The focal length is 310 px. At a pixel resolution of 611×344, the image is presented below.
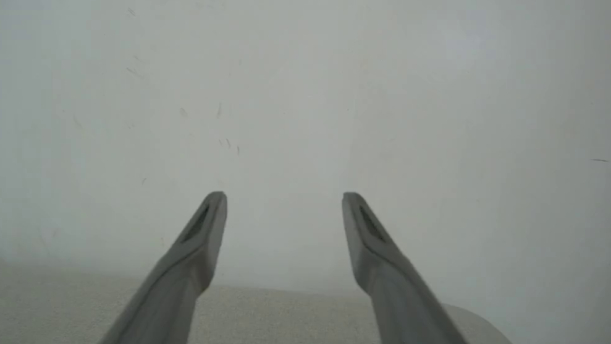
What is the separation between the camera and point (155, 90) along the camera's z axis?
1.755ft

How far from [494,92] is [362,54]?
0.23 metres

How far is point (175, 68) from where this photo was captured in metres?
0.53

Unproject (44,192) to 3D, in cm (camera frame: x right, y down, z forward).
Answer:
(-51.0, 3.8, 56.1)

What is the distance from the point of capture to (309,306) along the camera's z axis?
1.449 feet

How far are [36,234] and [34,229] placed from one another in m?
0.01

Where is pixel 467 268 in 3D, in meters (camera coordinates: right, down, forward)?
(0.304, 0.181, 0.578)

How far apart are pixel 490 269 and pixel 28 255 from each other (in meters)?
0.92

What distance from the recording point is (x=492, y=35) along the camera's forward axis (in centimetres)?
51.7

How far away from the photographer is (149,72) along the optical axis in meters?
0.53

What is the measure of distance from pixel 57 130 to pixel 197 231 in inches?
24.77

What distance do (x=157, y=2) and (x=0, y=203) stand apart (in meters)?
0.51

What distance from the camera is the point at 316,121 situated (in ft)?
1.78

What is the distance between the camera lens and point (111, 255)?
581mm

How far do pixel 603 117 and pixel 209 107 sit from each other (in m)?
0.68

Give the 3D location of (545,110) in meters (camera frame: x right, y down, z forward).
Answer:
(0.404, -0.103, 0.533)

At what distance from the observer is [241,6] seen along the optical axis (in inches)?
20.30

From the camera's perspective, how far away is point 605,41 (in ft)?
1.69
